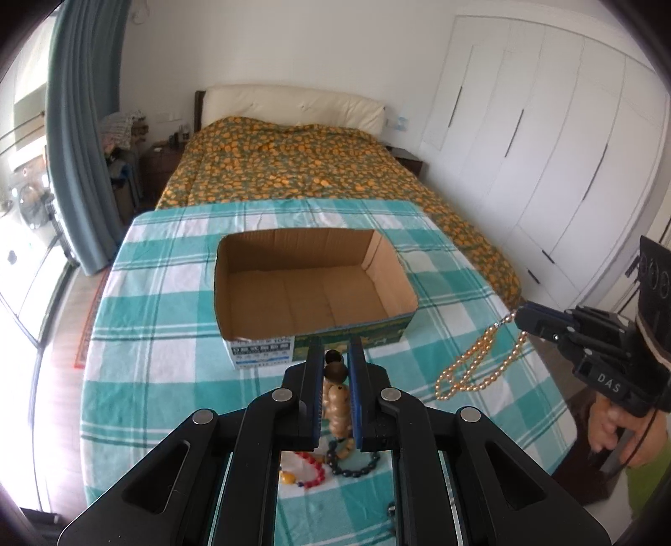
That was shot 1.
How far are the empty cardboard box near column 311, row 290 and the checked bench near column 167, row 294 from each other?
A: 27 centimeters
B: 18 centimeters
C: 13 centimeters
A
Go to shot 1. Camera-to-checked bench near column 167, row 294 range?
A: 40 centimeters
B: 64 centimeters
A
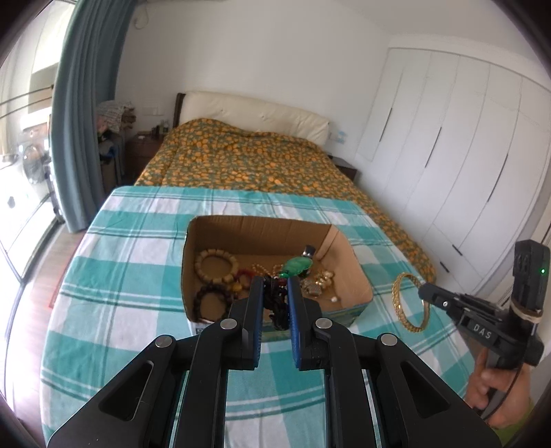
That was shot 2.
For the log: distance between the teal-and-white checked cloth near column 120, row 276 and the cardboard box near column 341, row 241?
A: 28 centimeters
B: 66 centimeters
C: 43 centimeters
C
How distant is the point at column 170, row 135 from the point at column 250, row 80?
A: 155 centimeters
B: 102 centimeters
B
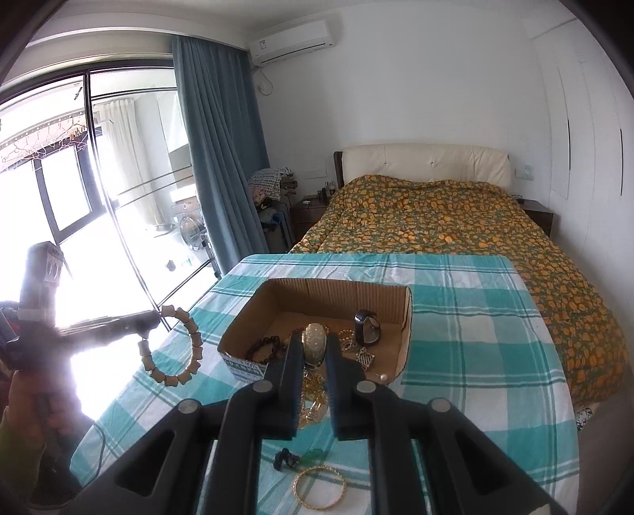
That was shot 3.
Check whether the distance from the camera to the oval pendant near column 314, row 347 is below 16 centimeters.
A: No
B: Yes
B
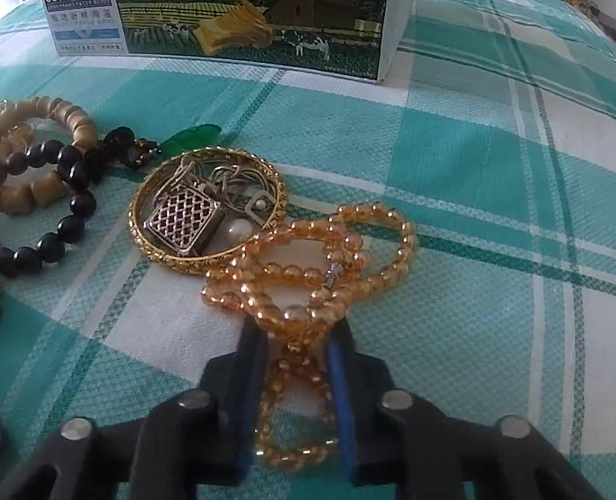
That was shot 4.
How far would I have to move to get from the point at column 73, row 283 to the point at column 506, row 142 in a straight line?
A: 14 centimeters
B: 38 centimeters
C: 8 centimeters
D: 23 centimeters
D
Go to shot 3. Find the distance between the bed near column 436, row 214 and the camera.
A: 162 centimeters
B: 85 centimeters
A
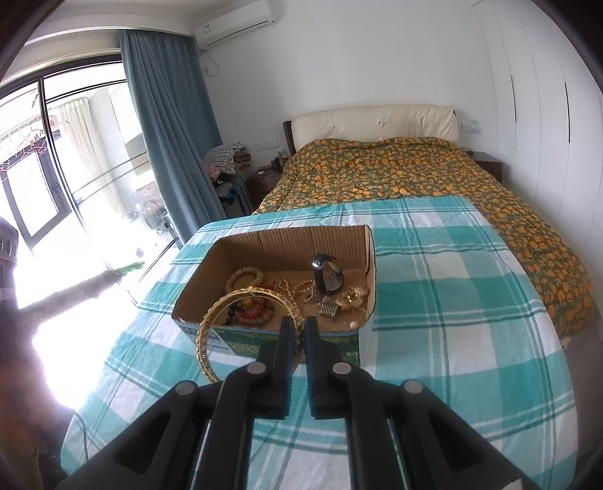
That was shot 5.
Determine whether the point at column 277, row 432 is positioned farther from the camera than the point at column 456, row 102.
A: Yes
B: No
B
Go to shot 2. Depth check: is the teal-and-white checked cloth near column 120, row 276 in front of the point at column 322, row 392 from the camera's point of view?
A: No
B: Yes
A
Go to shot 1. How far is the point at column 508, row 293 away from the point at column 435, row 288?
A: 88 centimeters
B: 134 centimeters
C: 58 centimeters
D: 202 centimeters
A
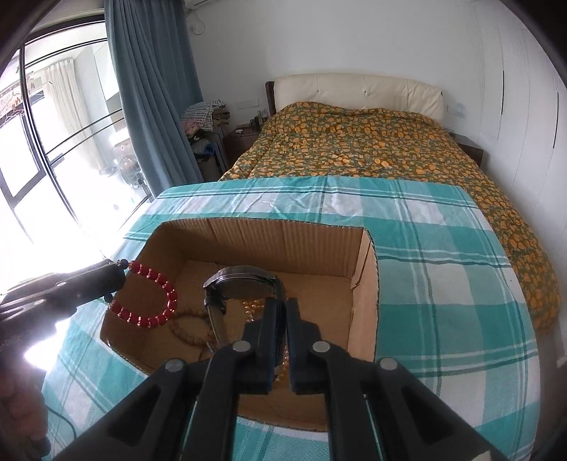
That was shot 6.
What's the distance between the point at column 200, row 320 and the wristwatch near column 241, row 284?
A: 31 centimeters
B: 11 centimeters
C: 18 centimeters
C
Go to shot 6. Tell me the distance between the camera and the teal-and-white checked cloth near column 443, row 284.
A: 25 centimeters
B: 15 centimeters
A
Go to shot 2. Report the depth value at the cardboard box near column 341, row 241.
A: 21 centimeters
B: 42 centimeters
B
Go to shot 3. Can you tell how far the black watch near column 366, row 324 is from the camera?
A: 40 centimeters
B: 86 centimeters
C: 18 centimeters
A
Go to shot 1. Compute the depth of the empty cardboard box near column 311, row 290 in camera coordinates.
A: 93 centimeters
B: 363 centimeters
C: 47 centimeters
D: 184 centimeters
C
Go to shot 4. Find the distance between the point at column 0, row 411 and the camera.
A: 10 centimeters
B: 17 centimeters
A
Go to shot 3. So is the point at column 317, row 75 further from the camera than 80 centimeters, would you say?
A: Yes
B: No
A
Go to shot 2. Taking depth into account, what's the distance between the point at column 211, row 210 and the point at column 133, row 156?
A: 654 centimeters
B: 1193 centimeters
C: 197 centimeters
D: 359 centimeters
C
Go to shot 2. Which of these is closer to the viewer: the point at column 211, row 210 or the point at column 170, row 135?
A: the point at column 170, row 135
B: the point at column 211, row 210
B
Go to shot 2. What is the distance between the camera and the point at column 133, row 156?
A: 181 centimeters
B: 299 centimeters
A
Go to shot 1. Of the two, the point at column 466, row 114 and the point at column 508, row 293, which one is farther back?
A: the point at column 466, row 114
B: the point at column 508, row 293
A
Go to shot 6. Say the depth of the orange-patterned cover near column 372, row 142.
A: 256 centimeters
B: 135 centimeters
B
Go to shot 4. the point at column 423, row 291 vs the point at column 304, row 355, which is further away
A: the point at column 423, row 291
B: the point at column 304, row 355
A
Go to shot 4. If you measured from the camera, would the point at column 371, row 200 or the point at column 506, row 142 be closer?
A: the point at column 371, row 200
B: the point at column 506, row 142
A
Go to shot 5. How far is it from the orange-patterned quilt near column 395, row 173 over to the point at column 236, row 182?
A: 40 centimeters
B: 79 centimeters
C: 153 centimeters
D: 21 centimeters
C
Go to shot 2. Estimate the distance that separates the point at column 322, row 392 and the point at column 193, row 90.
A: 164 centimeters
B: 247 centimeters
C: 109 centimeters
B
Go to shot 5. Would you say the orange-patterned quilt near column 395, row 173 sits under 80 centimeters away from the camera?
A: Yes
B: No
B
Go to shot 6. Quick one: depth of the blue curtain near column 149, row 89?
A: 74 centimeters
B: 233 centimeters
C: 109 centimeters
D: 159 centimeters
C
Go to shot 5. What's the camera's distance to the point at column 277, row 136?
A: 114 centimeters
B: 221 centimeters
B
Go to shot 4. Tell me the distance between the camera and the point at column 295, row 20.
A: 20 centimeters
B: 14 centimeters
A
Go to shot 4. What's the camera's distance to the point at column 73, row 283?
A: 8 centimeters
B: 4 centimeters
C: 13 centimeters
C
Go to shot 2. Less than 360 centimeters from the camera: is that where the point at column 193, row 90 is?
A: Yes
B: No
A
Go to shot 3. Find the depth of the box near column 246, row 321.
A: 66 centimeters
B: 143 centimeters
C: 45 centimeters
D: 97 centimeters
C
